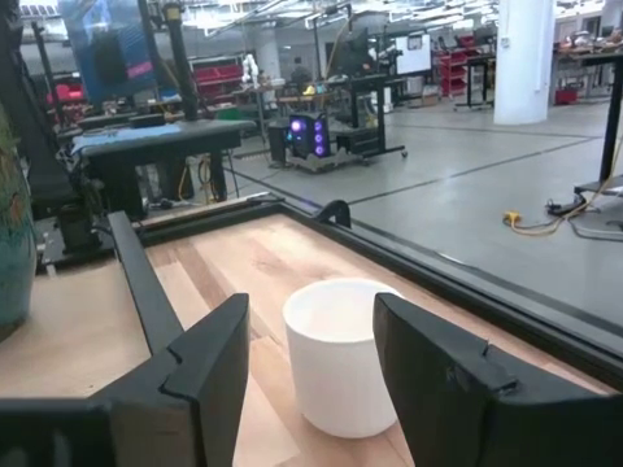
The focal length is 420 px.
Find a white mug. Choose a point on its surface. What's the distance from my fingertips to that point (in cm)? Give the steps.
Where the fingertips would meet: pixel (312, 306), depth ≈ 10.9 cm
White mug: pixel (338, 350), depth ≈ 27.2 cm
Ahead = object depth - fingertip depth = 27.2 - 10.9 = 16.3 cm
Right of the fingertips ≈ 3.2 cm
Down from the fingertips ≈ 5.7 cm
Straight-line distance = √(ahead² + right² + down²) = √(16.3² + 3.2² + 5.7²) = 17.6 cm
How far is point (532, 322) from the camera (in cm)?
38.3
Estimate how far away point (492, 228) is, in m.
2.87
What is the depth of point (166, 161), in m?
1.27
